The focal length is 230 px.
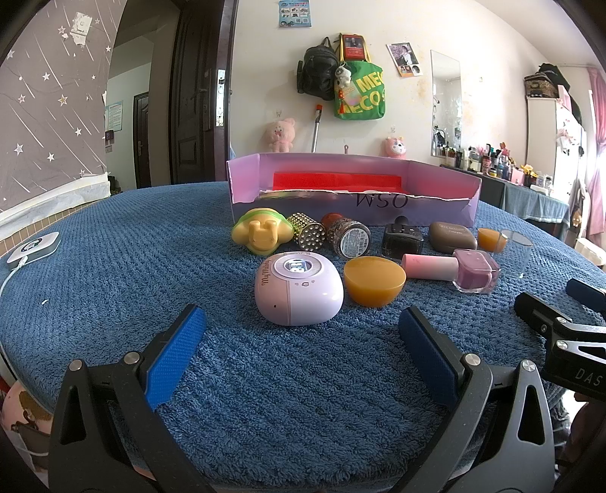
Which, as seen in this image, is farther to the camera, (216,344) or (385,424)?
(216,344)

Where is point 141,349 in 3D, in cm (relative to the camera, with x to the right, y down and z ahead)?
(-7.5, 4.9, 8.2)

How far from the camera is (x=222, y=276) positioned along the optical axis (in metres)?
0.140

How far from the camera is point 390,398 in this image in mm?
70

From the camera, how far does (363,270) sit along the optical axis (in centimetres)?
12.7

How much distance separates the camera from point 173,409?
0.061m

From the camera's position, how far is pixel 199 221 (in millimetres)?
222

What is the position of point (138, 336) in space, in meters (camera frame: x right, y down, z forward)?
(-0.081, 0.046, 0.088)

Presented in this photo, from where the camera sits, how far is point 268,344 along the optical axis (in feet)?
0.315

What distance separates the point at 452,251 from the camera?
0.177m

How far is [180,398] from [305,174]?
37.1cm

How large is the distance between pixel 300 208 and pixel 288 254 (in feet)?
0.325

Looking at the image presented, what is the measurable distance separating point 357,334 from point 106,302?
0.148 meters

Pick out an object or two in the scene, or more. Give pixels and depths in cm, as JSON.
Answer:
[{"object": "table", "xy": [114, 273], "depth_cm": 13.1}, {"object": "purple box", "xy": [352, 197], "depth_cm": 21.2}]

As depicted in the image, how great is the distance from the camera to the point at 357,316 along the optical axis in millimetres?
113

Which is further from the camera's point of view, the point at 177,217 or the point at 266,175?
the point at 266,175

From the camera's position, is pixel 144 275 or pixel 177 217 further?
pixel 177 217

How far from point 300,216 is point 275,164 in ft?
0.771
